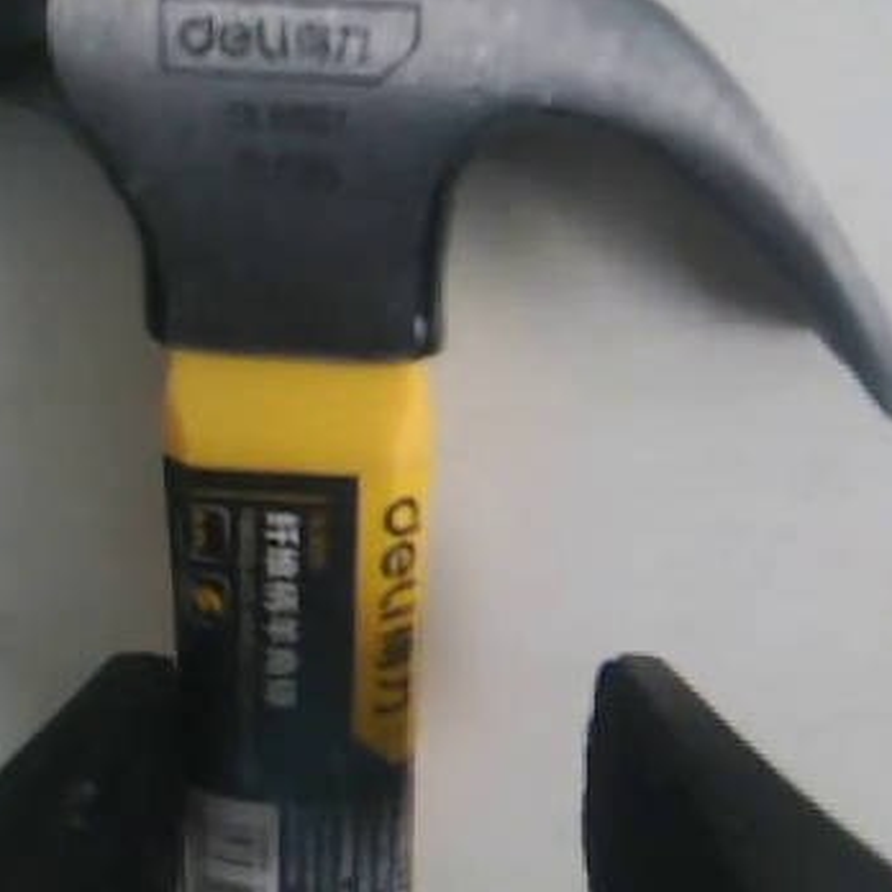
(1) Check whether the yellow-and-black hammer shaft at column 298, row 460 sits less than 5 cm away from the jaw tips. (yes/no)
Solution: Yes.
